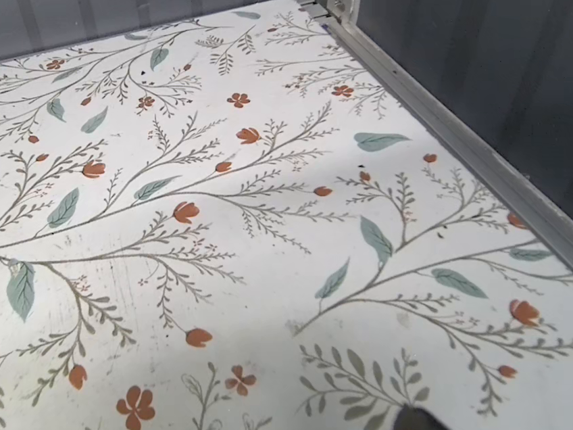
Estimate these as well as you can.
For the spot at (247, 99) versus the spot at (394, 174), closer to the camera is the spot at (394, 174).
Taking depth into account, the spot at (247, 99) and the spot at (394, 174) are 0.11 m apart.
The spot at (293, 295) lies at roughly 0.23 m from the camera.
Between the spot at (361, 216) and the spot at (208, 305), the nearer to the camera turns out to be the spot at (208, 305).
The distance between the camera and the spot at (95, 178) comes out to 0.27 m.
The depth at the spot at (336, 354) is 0.22 m.
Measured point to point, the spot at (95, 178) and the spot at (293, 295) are 0.14 m apart.
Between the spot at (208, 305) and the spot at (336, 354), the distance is 0.06 m.
